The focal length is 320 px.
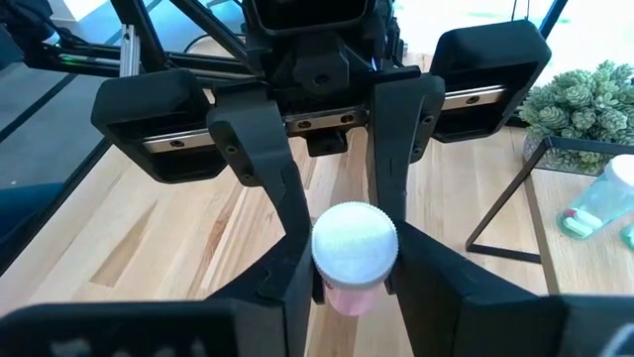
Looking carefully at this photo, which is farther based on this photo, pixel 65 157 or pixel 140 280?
pixel 65 157

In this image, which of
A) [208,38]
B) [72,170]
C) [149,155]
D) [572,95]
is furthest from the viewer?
[208,38]

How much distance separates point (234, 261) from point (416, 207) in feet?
0.765

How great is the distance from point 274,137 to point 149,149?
6.5 centimetres

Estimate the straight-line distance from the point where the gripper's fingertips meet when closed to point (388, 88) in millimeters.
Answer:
63

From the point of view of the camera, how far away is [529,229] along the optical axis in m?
0.389

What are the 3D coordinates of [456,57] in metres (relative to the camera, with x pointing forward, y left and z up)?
(0.139, -0.058, 0.053)

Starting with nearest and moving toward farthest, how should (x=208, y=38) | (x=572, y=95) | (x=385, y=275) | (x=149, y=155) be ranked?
(x=385, y=275), (x=149, y=155), (x=572, y=95), (x=208, y=38)

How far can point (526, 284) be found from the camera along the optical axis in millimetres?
348

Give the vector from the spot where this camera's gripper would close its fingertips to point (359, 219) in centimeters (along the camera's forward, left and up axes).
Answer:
(-1.3, 0.0, 0.6)

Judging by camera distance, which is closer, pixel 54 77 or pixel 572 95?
pixel 572 95

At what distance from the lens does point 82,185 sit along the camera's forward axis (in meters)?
0.437

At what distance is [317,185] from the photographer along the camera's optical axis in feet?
1.423

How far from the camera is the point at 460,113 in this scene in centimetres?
16.0

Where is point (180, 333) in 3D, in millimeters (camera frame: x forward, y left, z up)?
(35, 16, -17)

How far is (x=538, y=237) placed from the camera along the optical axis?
9.09 inches

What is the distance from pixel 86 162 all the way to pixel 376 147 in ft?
1.626

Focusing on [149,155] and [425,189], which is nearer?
[149,155]

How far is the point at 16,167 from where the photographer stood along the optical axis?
4.811 feet

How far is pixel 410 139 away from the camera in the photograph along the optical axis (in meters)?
0.130

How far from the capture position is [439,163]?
456 millimetres

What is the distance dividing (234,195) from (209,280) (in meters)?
0.114

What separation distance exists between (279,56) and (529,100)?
1.318 feet

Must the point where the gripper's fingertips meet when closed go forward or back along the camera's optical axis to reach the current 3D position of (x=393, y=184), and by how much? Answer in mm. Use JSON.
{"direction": "forward", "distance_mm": 18}

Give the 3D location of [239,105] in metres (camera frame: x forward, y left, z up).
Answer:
(0.130, 0.034, 0.029)

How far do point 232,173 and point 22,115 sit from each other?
191.7 centimetres

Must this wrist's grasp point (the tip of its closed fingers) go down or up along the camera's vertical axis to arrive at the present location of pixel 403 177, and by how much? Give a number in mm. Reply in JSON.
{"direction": "up", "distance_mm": 19}
